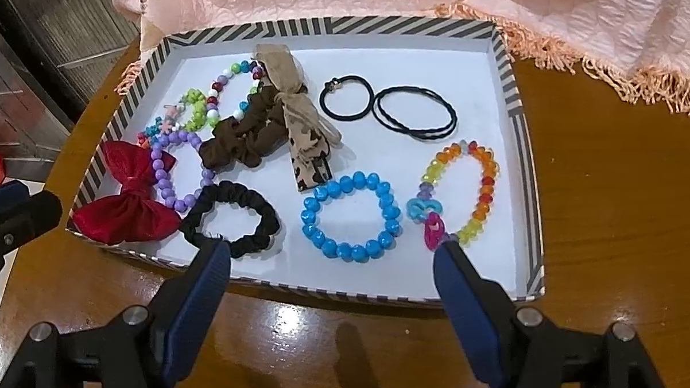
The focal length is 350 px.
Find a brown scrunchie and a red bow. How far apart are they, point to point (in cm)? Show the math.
Brown scrunchie: at (247, 139), depth ≈ 25.6 cm
Red bow: at (126, 217), depth ≈ 22.1 cm
Difference across the image ≈ 10.3 cm
Depth difference = 25.6 - 22.1 = 3.5 cm
Distance = √(difference across the image² + depth difference²) = √(10.3² + 3.5²) = 10.9 cm
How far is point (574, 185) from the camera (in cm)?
21.0
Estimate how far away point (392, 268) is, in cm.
20.4
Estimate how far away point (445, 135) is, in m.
0.245
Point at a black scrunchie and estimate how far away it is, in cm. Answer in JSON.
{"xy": [228, 191], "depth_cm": 24.3}
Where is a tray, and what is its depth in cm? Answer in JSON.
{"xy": [460, 59], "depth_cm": 29.2}
